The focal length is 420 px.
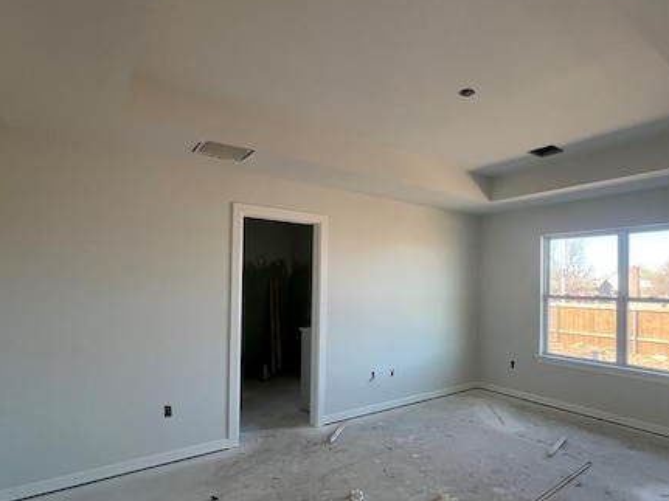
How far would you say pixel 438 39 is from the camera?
2278 mm

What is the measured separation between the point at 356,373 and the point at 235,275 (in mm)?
1697

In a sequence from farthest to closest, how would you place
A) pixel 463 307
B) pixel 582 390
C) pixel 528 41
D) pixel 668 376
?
pixel 463 307
pixel 582 390
pixel 668 376
pixel 528 41

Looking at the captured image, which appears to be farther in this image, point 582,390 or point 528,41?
point 582,390

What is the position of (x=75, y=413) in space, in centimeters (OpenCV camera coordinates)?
(-180, 117, 322)

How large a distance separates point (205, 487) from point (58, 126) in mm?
2628

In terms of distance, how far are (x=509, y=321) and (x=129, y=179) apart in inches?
177

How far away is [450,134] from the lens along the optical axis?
3.60 metres

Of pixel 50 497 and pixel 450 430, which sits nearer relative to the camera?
pixel 50 497

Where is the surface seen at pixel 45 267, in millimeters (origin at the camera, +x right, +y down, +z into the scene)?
(-1942, 135, 3218)

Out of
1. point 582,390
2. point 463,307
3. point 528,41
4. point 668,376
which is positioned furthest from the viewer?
point 463,307

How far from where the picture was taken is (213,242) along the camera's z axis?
3840 mm

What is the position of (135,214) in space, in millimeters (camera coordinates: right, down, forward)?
(-1492, -259, 3539)

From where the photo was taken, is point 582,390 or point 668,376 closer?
point 668,376

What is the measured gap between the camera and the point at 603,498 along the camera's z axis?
2530 mm

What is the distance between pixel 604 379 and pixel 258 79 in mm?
4438

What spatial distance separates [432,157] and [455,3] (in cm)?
236

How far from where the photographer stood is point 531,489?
2713 mm

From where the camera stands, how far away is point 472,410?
457 centimetres

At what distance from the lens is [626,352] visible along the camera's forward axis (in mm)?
4089

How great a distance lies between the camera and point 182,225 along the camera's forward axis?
372cm

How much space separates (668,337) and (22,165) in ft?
18.6

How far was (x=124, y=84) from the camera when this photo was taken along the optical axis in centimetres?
251
